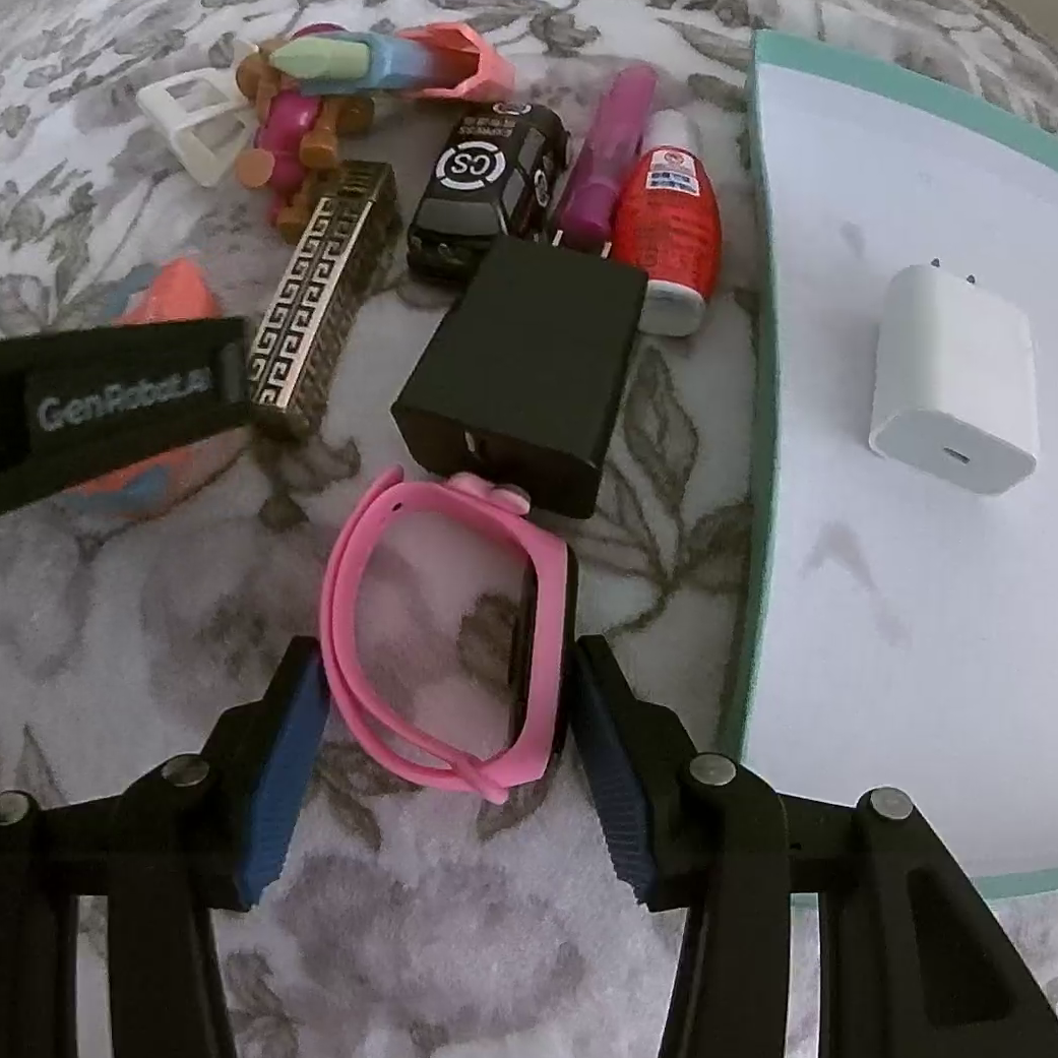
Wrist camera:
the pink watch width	4.7 centimetres
